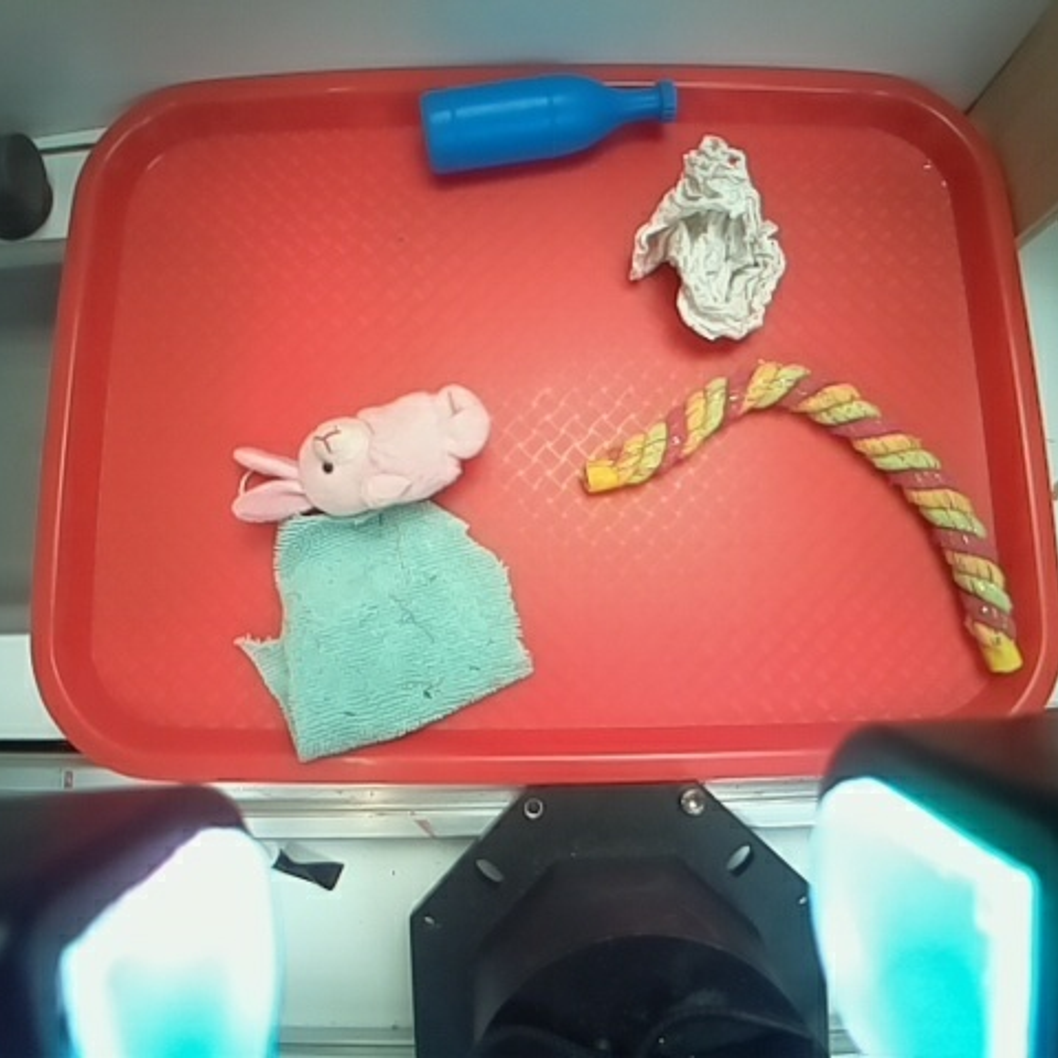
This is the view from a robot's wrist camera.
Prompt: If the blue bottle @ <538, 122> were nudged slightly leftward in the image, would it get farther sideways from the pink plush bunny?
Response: no

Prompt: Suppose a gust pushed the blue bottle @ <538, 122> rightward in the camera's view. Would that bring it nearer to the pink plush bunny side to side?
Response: no

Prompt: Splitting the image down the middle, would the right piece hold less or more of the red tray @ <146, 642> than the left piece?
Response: less

